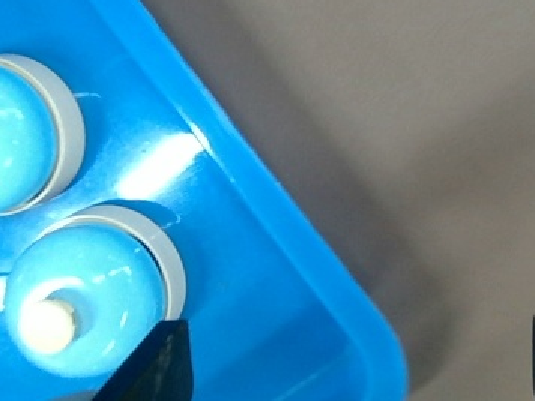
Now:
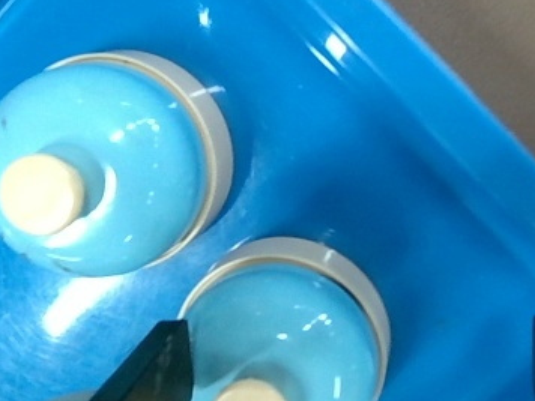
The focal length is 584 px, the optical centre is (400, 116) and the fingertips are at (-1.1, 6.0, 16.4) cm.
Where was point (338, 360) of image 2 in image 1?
[129, 300]
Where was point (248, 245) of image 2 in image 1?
[90, 208]
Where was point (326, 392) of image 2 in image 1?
[115, 320]
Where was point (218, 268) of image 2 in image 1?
[62, 222]
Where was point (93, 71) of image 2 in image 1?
out of view
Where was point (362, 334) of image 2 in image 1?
[156, 285]
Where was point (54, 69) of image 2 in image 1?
out of view
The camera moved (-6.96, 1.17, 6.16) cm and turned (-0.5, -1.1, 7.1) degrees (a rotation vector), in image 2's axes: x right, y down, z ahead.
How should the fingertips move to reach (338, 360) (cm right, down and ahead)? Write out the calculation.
Same point in image 1: (129, 300)
Lens distortion: small
Corrected for the turn = (129, 300) rotated by (0.5, 1.1, -7.1) degrees = (167, 324)
Parallax in x = 167 - 338 = -171 px
Pixels from centre = 167 - 400 = -233 px
Depth = (focal length * move right - pixels from centre * move ahead) / parallax = (584 * (-6.96) - (-233) * 6.16) / (-171) = (-4064.64 - (-1435.28)) / (-171) = -2629.36 / (-171) = 15.4 cm
Right of the camera = (x - centre x) * depth / focal length = (338 - 400) * 15.4 / 584 = -1.6 cm
Down from the camera = (y - centre y) * depth / focal length = (360 - 116) * 15.4 / 584 = 6.4 cm
From the fingertips = (right, down, depth) - fingertips = (-1.6, 6.4, 15.4) - (-1.1, 6.0, 16.4) = (-0.5, 0.4, -1.0) cm
Would closing now pinch that exact spot? yes
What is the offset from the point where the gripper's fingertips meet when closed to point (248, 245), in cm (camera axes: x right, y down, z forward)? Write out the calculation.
Same point in image 1: (90, 208)
Lens distortion: small
Corrected for the turn = (90, 208) rotated by (0.5, 1.1, -7.1) degrees = (118, 238)
Parallax in x = 118 - 248 = -130 px
Pixels from centre = 118 - 400 = -282 px
Depth = (focal length * move right - pixels from centre * move ahead) / parallax = (584 * (-6.96) - (-282) * 6.16) / (-130) = (-4064.64 - (-1737.12)) / (-130) = -2327.52 / (-130) = 17.9 cm
Right of the camera = (x - centre x) * depth / focal length = (248 - 400) * 17.9 / 584 = -4.7 cm
Down from the camera = (y - centre y) * depth / focal length = (245 - 116) * 17.9 / 584 = 4.0 cm
From the fingertips = (right, down, depth) - fingertips = (-4.7, 4.0, 17.9) - (-1.1, 6.0, 16.4) = (-3.6, -2.0, 1.5) cm
Would closing now pinch that exact spot? no
